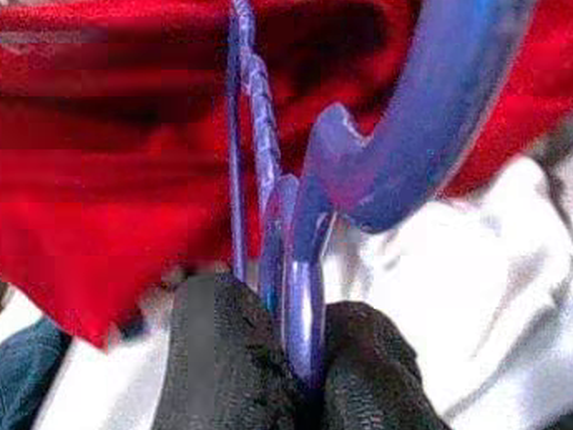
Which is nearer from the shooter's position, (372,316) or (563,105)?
(372,316)

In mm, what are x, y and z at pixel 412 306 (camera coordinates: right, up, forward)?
(39, -29, 215)

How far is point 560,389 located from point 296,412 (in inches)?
5.25

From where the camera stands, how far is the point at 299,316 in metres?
0.077

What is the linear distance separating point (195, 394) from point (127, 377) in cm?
35.1

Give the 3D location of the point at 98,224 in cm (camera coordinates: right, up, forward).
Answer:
(-6.9, -0.4, 24.0)

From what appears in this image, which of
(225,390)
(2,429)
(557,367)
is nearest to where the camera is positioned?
(225,390)

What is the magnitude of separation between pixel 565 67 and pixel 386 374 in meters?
0.167

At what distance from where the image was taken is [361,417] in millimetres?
66

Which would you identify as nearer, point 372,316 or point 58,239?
point 372,316

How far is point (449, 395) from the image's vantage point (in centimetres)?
19.4

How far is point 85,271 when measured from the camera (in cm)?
23.8

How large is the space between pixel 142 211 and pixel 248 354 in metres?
0.180

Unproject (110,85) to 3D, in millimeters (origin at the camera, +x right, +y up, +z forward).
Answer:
(-64, 47, 236)

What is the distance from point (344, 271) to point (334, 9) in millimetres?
91

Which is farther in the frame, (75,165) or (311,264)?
(75,165)

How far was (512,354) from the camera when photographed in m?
0.189

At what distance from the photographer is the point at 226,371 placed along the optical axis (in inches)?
2.62

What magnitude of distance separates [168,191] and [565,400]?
144mm

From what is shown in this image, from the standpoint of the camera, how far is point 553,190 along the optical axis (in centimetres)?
20.6

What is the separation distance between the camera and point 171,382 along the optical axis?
6.8cm

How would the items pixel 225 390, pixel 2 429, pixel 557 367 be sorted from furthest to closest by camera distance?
pixel 2 429 > pixel 557 367 > pixel 225 390

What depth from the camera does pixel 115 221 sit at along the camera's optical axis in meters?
0.241
